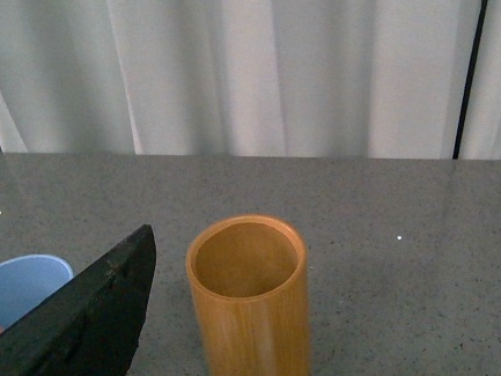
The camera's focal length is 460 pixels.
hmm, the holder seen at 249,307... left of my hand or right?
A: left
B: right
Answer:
A
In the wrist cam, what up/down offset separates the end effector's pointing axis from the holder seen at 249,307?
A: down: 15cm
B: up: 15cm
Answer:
A
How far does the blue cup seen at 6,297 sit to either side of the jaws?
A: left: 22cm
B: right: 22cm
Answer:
A
